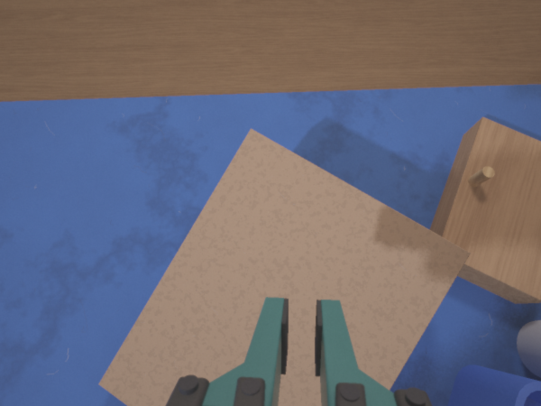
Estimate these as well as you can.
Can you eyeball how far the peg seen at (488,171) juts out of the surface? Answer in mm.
21
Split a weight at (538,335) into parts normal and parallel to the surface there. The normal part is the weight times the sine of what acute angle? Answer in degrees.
7
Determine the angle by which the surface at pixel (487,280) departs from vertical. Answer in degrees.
1
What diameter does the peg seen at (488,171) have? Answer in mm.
10
